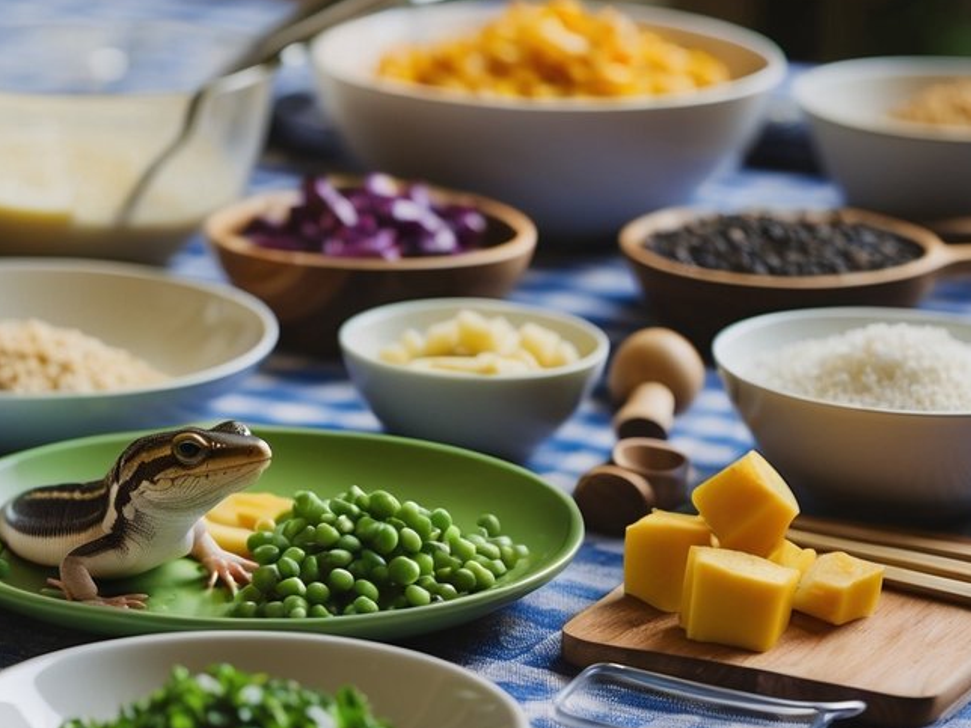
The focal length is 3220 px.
Question: Tell me which of the green oval plate and the white bowl of orange chopped vegetables near 549,101 sits nearer to the lens.
a. the green oval plate b. the white bowl of orange chopped vegetables
Answer: a

Question: Report the depth value at point 597,88.
a. 2.8 m b. 5.1 m c. 1.6 m d. 0.9 m
Answer: c

Question: Work out how far point 545,686 is from the camera's viewpoint.
a. 0.5 m b. 1.1 m
Answer: b

